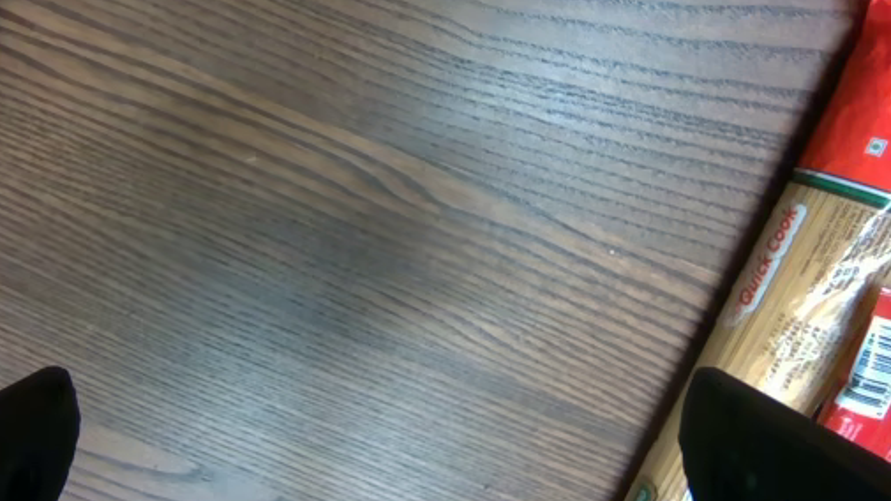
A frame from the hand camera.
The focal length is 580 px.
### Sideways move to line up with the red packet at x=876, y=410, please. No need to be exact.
0.17 m right

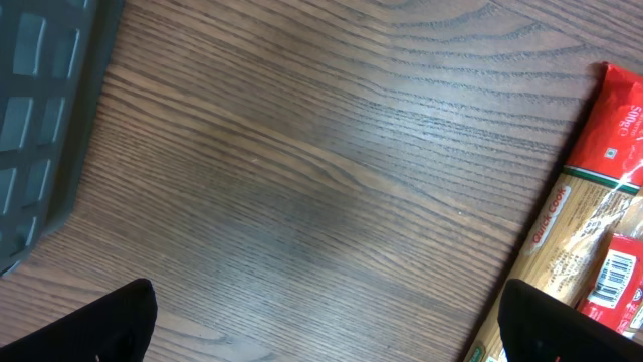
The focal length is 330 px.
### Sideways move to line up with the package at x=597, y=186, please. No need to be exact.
0.17 m right

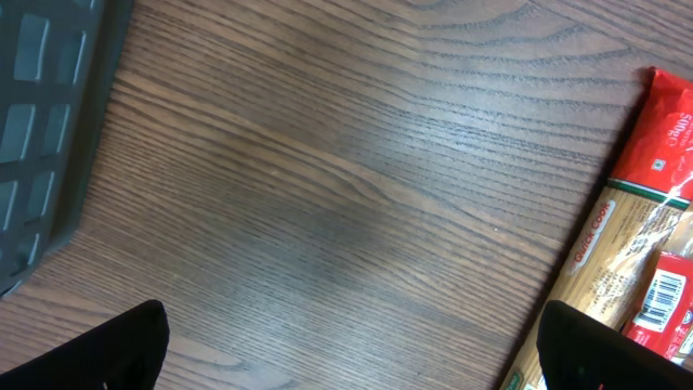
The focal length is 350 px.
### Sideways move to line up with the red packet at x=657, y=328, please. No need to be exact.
0.17 m right

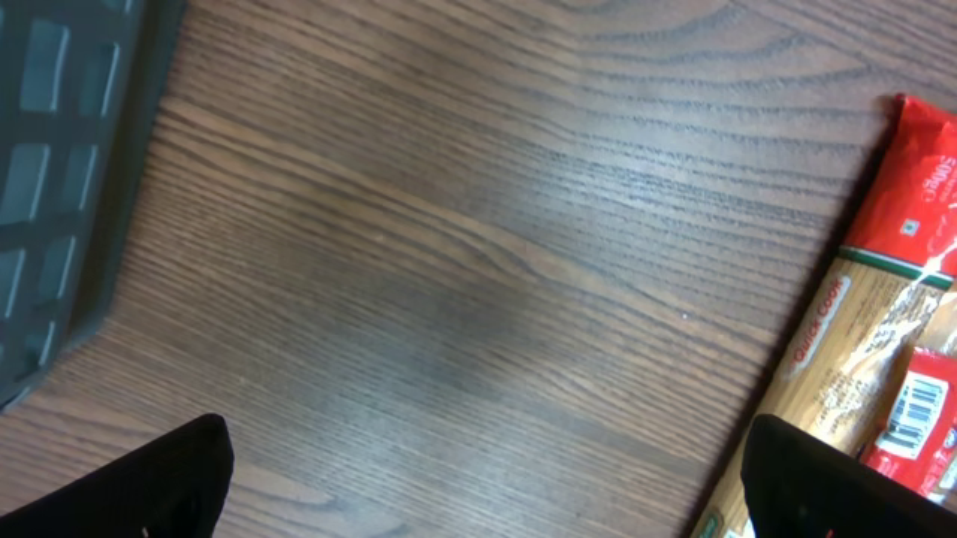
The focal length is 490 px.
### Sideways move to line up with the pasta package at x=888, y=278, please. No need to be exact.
0.17 m right

